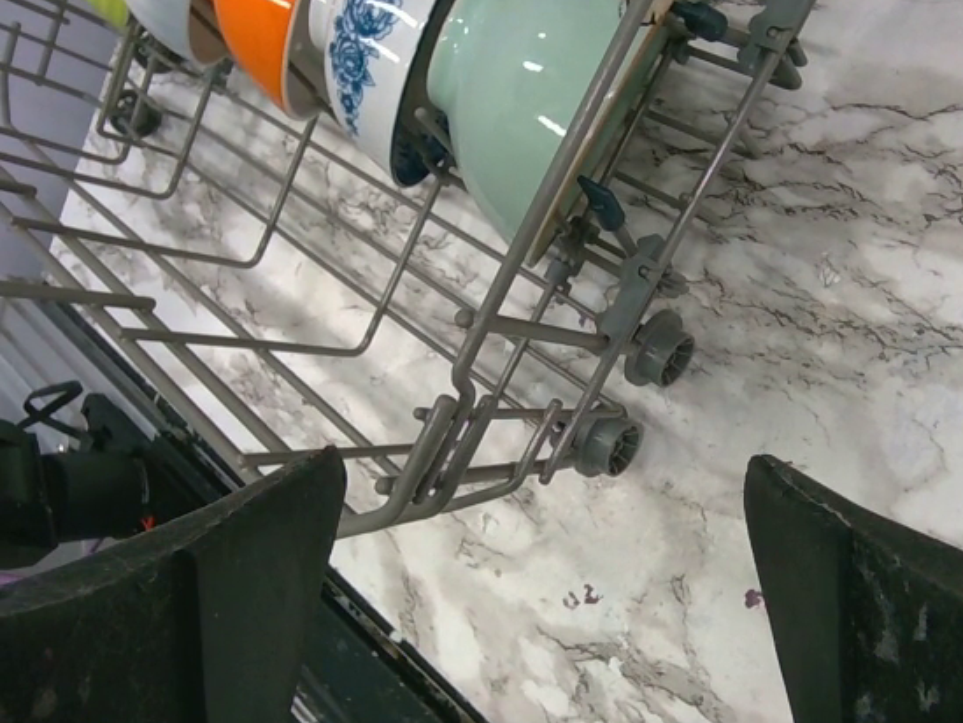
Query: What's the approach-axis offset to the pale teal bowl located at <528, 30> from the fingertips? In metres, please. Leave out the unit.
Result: 0.129
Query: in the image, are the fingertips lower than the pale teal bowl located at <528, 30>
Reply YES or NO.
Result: YES
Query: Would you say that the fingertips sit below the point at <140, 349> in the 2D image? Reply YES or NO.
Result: YES
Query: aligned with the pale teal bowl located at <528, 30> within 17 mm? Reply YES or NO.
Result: NO
